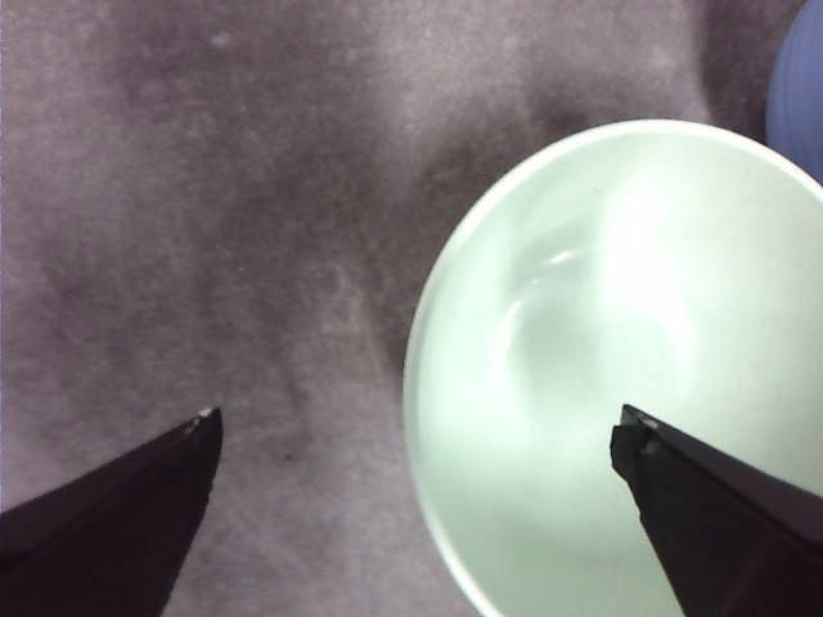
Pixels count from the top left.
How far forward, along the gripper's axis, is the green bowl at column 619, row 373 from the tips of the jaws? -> Something like 6.4 centimetres.
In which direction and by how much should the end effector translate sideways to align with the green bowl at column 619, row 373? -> Best guess: 6.7 centimetres to the right.
